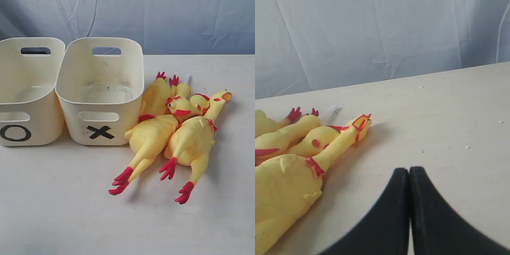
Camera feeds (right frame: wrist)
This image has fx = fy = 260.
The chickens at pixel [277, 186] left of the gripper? Yes.
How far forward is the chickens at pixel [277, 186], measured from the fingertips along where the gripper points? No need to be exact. Approximately 16 centimeters.
